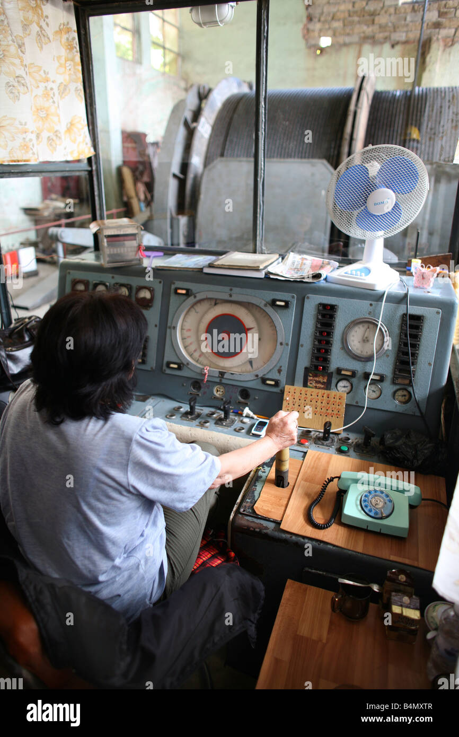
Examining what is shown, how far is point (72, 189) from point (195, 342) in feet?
26.2

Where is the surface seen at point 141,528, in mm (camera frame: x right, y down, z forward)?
(-251, 458, 1313)

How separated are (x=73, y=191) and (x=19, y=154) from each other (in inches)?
289

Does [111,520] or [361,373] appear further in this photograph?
[361,373]

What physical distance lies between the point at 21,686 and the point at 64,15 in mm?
2989

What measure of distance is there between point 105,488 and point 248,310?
4.12 ft

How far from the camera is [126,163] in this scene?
22.3ft

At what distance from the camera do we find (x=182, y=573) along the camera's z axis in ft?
5.14

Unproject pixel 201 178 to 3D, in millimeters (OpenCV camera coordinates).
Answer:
(-272, -1857, 4492)

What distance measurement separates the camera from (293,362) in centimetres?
212

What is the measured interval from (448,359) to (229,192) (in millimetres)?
2948

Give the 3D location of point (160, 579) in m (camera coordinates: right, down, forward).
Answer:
(-0.22, 0.67, 1.47)

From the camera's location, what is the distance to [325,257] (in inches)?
99.8

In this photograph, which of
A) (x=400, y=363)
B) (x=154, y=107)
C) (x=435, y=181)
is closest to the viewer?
(x=400, y=363)

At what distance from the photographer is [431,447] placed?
5.84 feet

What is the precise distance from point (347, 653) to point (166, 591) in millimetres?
578

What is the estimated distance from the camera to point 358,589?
1311 mm

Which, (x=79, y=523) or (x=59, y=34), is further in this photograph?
(x=59, y=34)

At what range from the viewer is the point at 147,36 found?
7473 mm

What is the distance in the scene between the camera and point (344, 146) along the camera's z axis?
3.97 meters

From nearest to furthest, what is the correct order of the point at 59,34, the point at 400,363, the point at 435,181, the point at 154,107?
the point at 400,363, the point at 59,34, the point at 435,181, the point at 154,107

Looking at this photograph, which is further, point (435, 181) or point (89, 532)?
point (435, 181)

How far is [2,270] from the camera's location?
2570 millimetres
